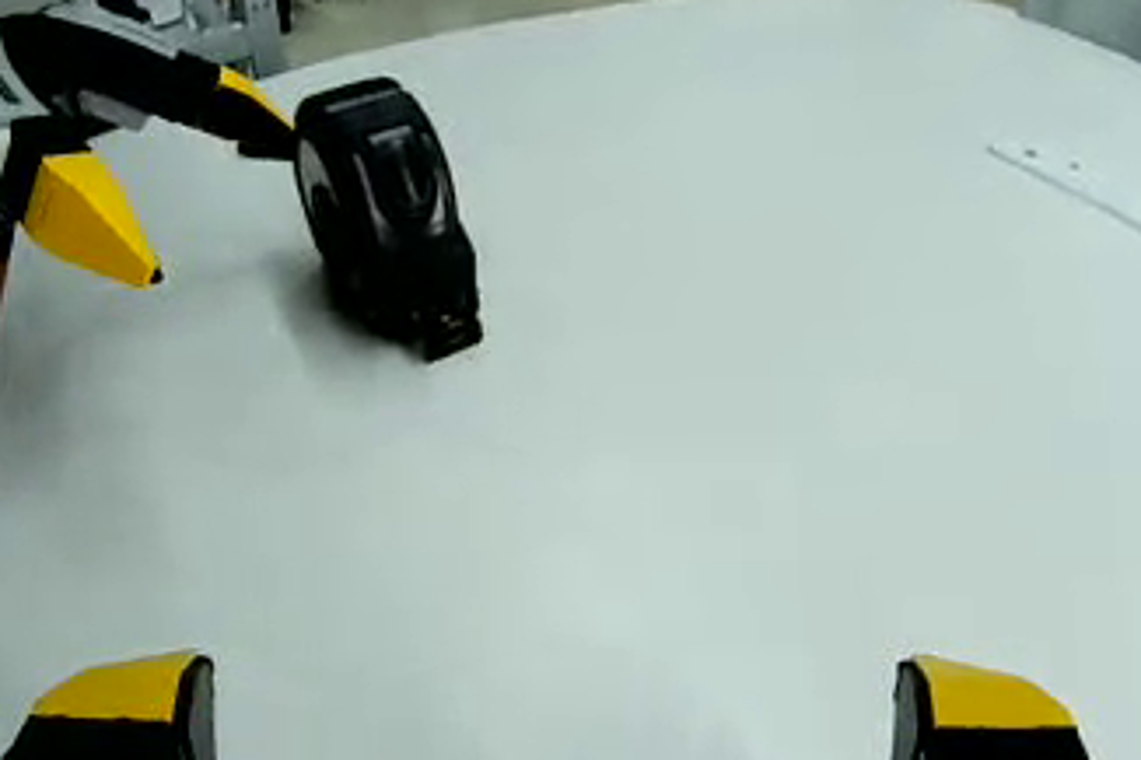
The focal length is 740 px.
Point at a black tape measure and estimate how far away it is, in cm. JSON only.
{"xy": [379, 197], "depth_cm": 25.7}
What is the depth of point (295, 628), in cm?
17.4
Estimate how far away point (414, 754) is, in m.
0.146
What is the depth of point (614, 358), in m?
0.263
